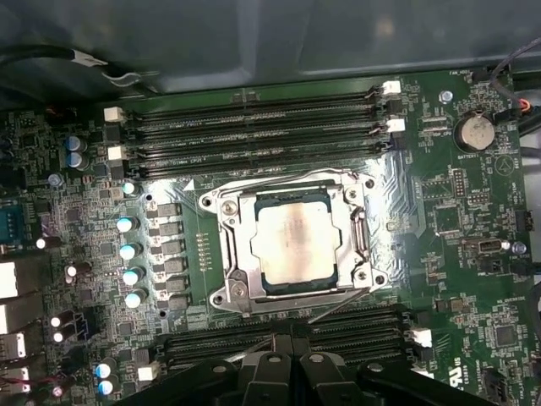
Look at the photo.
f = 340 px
(1) Find the depth of the processor socket at pixel column 226, row 255.
a: 19 centimeters
b: 13 centimeters
Solution: a: 19 centimeters
(2) If I'm looking through this camera, how far away is pixel column 537, row 161?
a: 48 centimeters
b: 22 centimeters
Solution: b: 22 centimeters
(3) what is distance between the green motherboard at pixel column 473, row 255 and pixel column 0, row 149
a: 58 centimeters
b: 122 centimeters
c: 28 centimeters
d: 13 centimeters
Solution: c: 28 centimeters
(4) please estimate depth for the green motherboard at pixel column 473, row 255
a: 20 centimeters
b: 5 centimeters
c: 2 centimeters
d: 10 centimeters
Solution: a: 20 centimeters
(5) Estimate how far from the lens pixel column 73, row 354 is.
a: 18 centimeters
b: 6 centimeters
c: 10 centimeters
Solution: a: 18 centimeters
(6) Give me the range from the camera to the cpu at pixel column 295, row 244.
a: 11 centimeters
b: 19 centimeters
c: 6 centimeters
Solution: b: 19 centimeters
(7) depth from camera for pixel column 416, row 84
a: 12 centimeters
b: 20 centimeters
Solution: b: 20 centimeters
